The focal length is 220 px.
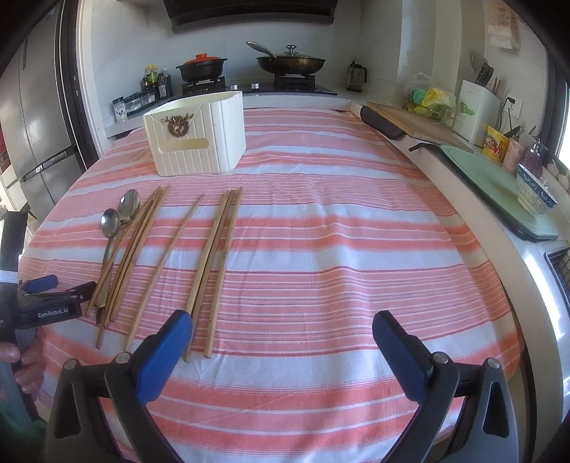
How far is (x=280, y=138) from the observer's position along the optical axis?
0.443 metres

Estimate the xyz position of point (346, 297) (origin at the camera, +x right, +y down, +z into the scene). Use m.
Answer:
(0.060, 0.047, 0.191)

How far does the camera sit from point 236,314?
18.1 centimetres

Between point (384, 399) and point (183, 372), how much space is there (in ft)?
0.522

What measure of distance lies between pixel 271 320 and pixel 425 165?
40.3cm

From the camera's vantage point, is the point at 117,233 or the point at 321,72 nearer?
the point at 117,233

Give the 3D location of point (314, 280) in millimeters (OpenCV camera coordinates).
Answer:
(31, 33, 206)

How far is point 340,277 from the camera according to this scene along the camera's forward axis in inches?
8.10

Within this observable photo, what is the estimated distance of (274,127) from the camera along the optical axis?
0.511 meters

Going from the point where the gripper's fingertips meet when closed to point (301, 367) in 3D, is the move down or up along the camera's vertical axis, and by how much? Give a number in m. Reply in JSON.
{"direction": "down", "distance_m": 0.056}

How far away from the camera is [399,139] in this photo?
41.4 cm

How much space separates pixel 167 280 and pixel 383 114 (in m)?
0.631

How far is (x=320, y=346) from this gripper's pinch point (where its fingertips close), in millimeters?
61

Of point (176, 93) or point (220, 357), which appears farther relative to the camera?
point (176, 93)

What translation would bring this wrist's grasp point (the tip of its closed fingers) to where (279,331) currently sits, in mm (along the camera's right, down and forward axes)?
(-3, 33, 41)

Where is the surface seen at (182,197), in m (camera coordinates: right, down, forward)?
(-0.148, -0.073, 0.300)

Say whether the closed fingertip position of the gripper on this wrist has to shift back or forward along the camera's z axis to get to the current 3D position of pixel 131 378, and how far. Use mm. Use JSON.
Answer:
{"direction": "back", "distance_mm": 76}

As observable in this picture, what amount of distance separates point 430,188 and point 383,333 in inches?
14.30

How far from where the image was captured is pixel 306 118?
0.584 meters

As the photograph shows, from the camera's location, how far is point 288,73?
747 mm

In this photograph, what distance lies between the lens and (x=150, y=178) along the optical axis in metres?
0.349

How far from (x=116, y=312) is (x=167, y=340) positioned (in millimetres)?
152

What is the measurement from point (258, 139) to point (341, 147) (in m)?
0.184

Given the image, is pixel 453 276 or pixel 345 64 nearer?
pixel 453 276

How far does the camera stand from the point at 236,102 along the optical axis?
302 millimetres

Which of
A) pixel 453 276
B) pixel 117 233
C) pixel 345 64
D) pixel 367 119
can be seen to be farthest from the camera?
pixel 345 64

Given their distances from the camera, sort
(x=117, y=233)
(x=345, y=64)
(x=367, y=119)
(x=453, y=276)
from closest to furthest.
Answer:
(x=453, y=276)
(x=117, y=233)
(x=367, y=119)
(x=345, y=64)
